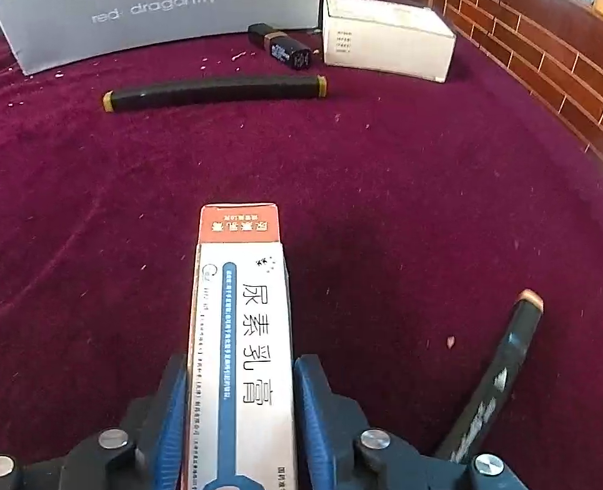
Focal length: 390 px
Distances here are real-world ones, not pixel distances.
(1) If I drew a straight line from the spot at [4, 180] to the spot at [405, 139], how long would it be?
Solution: Somewhere around 0.24 m.
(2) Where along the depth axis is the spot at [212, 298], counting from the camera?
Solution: Roughly 0.12 m.
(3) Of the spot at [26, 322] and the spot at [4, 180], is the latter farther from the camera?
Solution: Yes.
